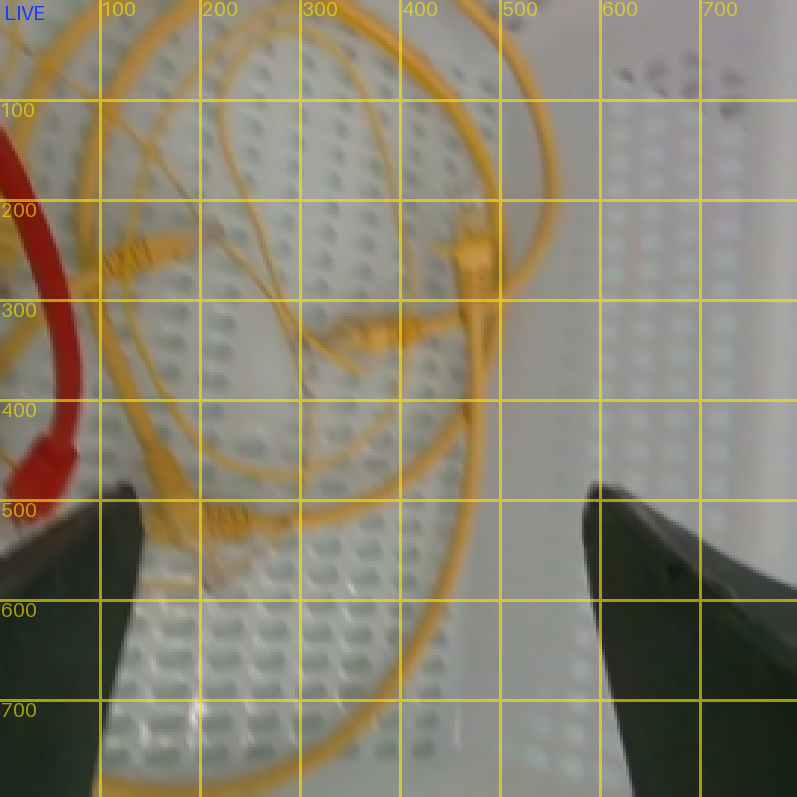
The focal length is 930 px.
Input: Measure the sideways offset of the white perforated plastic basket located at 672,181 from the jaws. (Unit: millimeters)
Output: Right: 104 millimeters
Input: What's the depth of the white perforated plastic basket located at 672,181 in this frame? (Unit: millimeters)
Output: 313 millimeters
